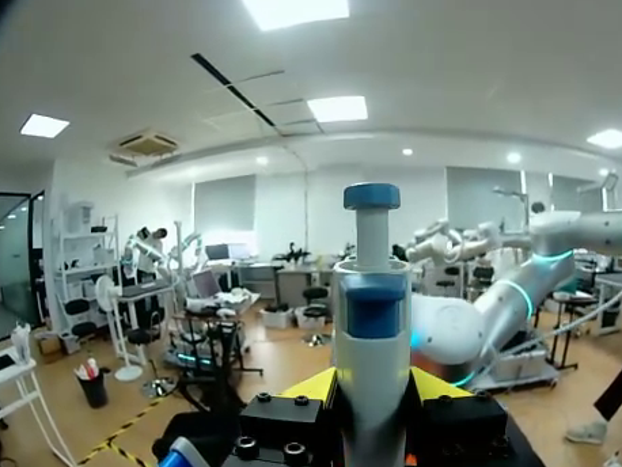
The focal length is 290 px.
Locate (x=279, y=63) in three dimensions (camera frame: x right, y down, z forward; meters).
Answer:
(-0.324, -1.380, 2.051)

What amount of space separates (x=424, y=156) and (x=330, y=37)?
10.618ft

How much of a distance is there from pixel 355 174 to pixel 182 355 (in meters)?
4.18

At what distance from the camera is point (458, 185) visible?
15.885ft

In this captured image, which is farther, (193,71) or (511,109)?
(511,109)

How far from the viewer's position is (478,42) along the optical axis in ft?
4.85

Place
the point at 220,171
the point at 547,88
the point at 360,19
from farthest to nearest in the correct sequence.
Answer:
1. the point at 220,171
2. the point at 547,88
3. the point at 360,19

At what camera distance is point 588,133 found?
228.9cm

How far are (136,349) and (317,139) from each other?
3.52 metres

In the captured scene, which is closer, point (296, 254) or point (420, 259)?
point (420, 259)

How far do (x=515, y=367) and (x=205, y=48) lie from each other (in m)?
3.31

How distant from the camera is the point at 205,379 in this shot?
1296 millimetres

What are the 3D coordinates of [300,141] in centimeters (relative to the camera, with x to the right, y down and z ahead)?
(-17.6, -126.6, 387.1)

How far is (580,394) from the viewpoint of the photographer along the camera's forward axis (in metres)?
1.18

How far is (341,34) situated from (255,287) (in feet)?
15.57

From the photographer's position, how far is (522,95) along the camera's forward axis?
204.7 centimetres

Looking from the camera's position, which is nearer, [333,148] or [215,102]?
[215,102]

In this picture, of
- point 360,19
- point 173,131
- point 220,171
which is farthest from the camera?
point 220,171

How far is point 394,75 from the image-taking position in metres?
2.21

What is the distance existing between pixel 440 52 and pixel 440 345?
7.345 ft

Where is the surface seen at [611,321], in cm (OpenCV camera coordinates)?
(378.2, 104.4, 202.3)

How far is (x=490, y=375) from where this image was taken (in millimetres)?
1718

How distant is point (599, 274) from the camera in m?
2.27
